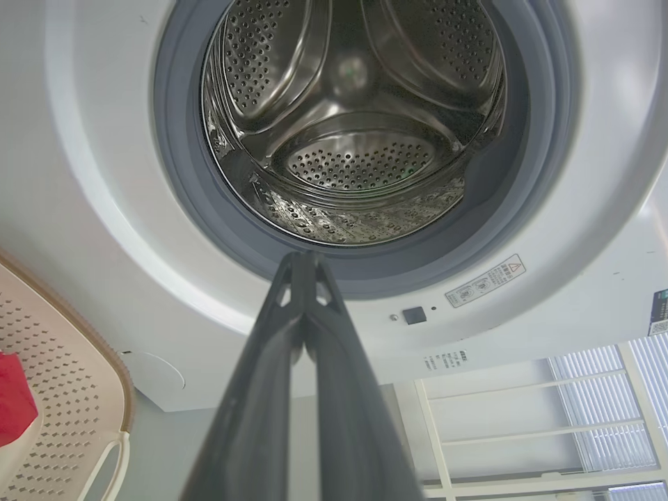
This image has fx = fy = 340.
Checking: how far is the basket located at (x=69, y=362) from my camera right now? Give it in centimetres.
37.9
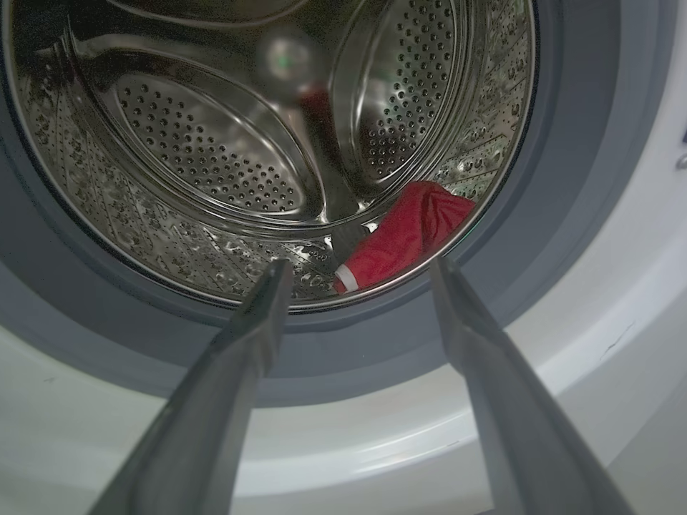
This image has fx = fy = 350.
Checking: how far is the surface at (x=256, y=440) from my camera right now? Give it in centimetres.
26.9
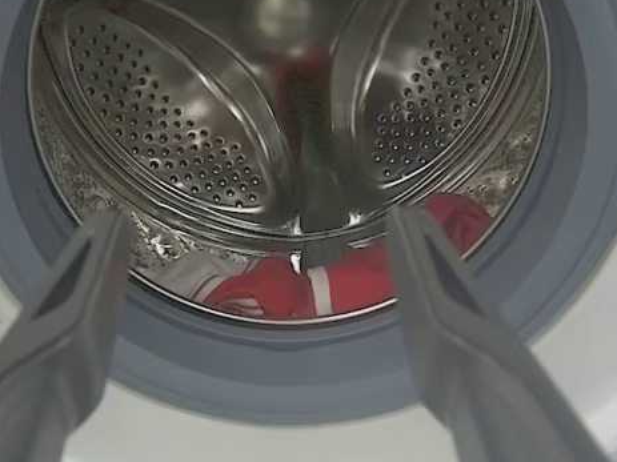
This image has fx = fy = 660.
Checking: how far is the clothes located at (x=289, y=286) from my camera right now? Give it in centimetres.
54.2
